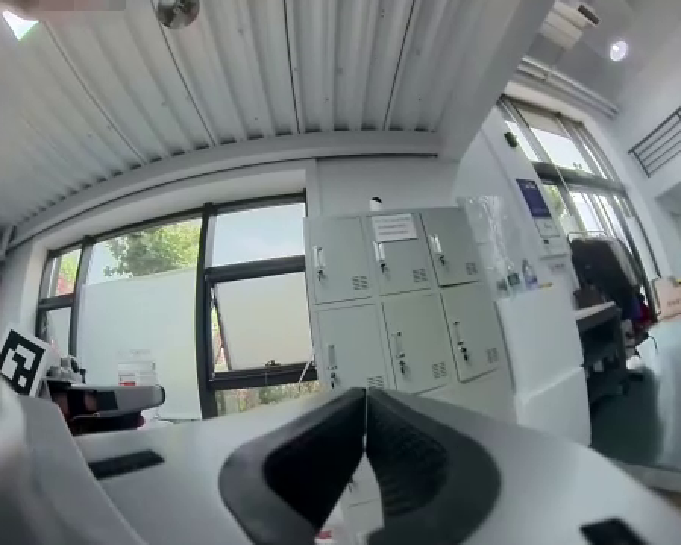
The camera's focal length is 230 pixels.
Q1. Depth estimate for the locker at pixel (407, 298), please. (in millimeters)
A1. 1018

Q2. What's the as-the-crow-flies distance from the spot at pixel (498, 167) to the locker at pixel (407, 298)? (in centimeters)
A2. 193.3

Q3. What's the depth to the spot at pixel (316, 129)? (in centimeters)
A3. 178.5

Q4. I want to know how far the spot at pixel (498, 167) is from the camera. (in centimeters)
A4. 187.4

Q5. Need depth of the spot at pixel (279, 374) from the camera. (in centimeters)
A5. 157.5

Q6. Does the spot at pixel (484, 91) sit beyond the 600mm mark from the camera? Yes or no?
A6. Yes.

